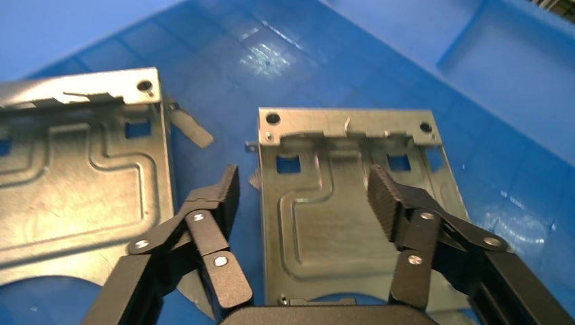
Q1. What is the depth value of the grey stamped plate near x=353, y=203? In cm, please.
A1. Roughly 18.5 cm

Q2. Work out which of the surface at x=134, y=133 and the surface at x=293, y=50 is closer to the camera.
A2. The surface at x=134, y=133

